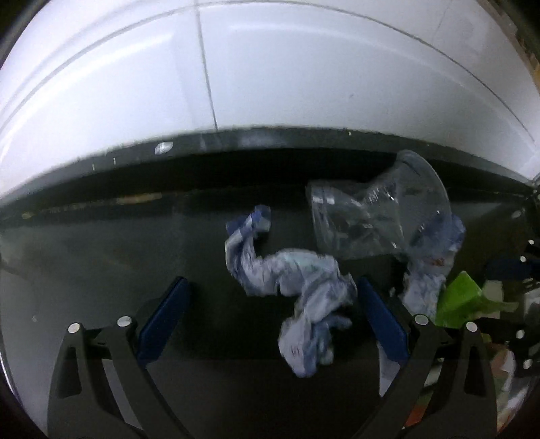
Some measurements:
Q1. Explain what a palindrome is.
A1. A palindrome is a word or phrase that reads the same forwards and backwards, such as "level".

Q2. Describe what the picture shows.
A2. Two dark gripper fingers reach toward a twisted blue-and-white piece on a dark surface, with a clear plastic item and other crumpled bits to the right and a pale curved band behind.

Q3. What is the distance between the spot at (139, 156) and the spot seen at (101, 257), measured point to point? Report lengths in inches.
A3. roughly 3.4 in

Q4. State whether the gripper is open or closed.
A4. It is open.

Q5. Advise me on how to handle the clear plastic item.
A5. Grip it gently, since thin plastic can crack or buckle when squeezed.

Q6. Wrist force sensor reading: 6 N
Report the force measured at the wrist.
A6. 6 N

Q7. Any idea how far the spot at (277, 379) is from the twisted blue-and-white wrapper seen at (297, 287)? Report lengths in inches.
A7. I get 2.5 in.

